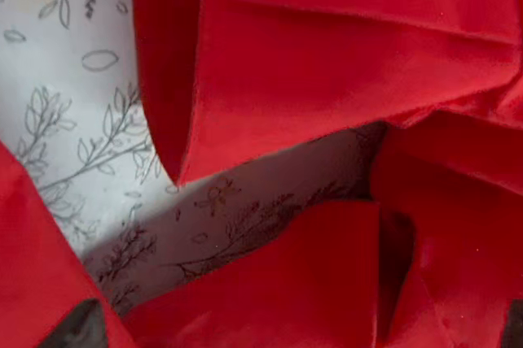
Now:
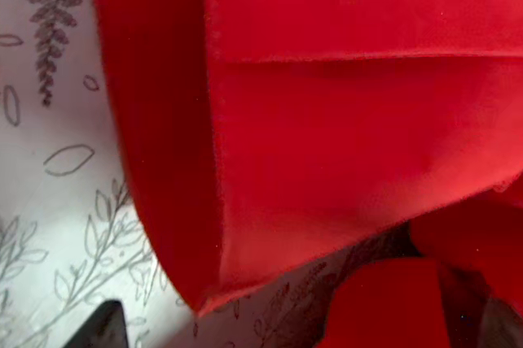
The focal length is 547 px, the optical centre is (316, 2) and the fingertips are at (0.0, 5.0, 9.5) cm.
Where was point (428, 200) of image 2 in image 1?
[343, 125]
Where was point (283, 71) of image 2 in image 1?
[253, 17]
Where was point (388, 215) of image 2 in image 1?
[309, 130]
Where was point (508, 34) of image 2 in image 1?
[417, 8]
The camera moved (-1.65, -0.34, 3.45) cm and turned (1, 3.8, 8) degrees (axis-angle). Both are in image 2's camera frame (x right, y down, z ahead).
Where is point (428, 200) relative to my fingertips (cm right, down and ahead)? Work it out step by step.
In image 1: (343, 125)
Lens distortion: small
Corrected for the turn = (343, 125) rotated by (-1, -3.8, -8) degrees = (324, 132)
Shift in x = 324 − 428 = -104 px
Pixels from centre = 324 − 316 = 8 px
Depth = (focal length × move right − pixels from centre × move ahead) / shift = (547 × (-1.65) − 8 × 3.45) / (-104) = (-902.55 − 27.6) / (-104) = -930.15 / (-104) = 8.9 cm
Right of the camera ≈ 1.8 cm
Down from the camera ≈ 3.0 cm
Offset = (right, down, depth) − fingertips = (1.8, 3.0, 8.9) − (0.0, 5.0, 9.5) = (1.8, -2.0, -0.6) cm
Is that point where the fingertips would close? no
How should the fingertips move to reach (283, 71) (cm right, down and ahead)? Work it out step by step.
In image 1: (253, 17)
Lens distortion: small
Corrected for the turn = (253, 17) rotated by (-1, -3.8, -8) degrees = (219, 38)
Shift in x = 219 − 283 = -64 px
Pixels from centre = 219 − 316 = -97 px
Depth = (focal length × move right − pixels from centre × move ahead) / shift = (547 × (-1.65) − (-97) × 3.45) / (-64) = (-902.55 − (-334.65)) / (-64) = -567.9 / (-64) = 8.9 cm
Right of the camera = (x − centre x) × depth / focal length = (283 − 316) × 8.9 / 547 = -0.5 cm
Down from the camera = (y − centre y) × depth / focal length = (71 − 2) × 8.9 / 547 = 1.1 cm
Offset = (right, down, depth) − fingertips = (-0.5, 1.1, 8.9) − (0.0, 5.0, 9.5) = (-0.5, -3.9, -0.6) cm
Is that point where the fingertips would close? no
